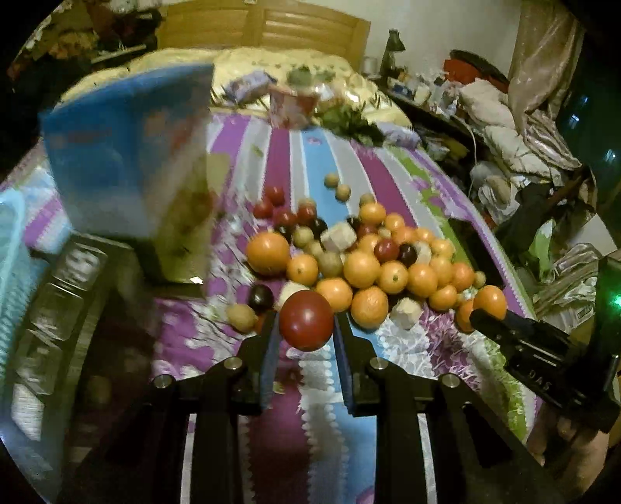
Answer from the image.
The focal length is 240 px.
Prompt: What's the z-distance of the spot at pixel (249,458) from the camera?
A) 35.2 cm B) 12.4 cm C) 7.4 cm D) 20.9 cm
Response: B)

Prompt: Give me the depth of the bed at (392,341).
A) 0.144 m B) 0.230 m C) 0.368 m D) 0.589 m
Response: B)

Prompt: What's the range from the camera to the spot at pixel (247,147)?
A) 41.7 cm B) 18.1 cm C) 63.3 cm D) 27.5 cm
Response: A)

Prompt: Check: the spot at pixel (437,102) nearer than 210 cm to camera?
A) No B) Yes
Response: B)

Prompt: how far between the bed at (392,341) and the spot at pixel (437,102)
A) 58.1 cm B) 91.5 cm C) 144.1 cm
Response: C)

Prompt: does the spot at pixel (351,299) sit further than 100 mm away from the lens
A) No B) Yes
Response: B)

